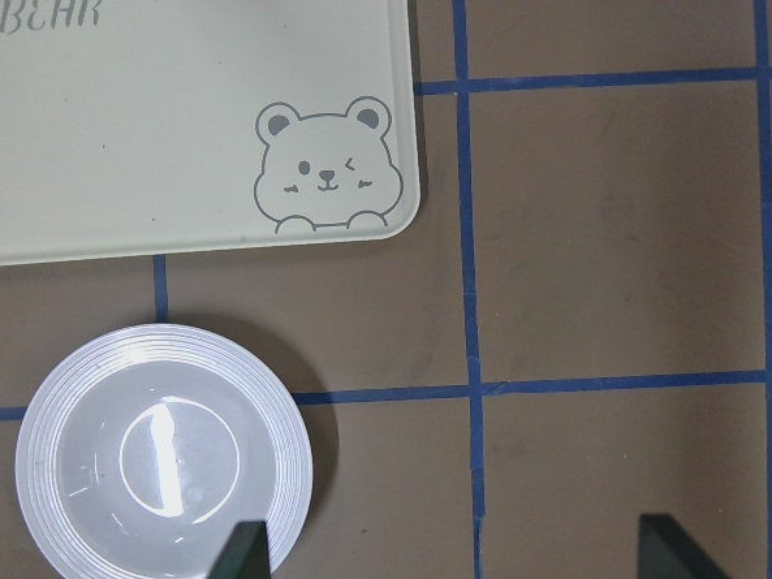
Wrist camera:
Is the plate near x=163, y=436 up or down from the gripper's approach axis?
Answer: Down
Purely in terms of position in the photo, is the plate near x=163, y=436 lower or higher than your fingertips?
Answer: Higher
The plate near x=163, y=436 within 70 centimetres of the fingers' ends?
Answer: Yes
